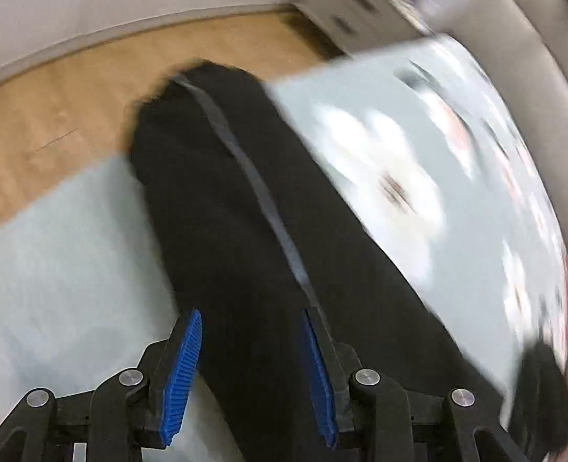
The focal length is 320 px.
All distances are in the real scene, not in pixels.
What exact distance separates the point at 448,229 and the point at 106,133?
0.721 m

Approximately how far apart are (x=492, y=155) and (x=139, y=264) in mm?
778

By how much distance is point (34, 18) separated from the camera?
1.442 ft

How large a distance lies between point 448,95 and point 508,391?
567 millimetres

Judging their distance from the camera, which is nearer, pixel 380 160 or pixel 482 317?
pixel 380 160

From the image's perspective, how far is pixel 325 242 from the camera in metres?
0.190

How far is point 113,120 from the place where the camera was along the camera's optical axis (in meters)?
0.670

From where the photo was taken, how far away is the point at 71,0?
48.1 centimetres

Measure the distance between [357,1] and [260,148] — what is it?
1222mm

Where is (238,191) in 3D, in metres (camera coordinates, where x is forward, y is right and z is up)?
(0.170, -0.024, 0.021)

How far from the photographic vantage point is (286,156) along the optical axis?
0.648 ft

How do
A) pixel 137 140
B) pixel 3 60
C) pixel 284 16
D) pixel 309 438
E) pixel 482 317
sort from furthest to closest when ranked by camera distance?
pixel 284 16, pixel 3 60, pixel 482 317, pixel 137 140, pixel 309 438

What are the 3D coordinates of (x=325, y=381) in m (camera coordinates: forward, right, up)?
(0.077, 0.011, -0.039)

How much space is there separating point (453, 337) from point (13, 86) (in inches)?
39.55

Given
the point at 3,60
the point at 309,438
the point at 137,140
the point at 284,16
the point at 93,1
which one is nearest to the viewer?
the point at 309,438

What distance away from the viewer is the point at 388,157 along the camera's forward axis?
1.039 feet

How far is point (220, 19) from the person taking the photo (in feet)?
3.223

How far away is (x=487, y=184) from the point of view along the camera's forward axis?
53.1 cm

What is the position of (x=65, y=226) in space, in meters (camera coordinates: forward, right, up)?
(0.135, -0.110, 0.002)

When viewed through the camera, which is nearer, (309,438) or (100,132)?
(309,438)

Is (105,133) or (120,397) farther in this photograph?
(105,133)

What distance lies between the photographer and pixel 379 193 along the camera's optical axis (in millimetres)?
284

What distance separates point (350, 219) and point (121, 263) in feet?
0.466
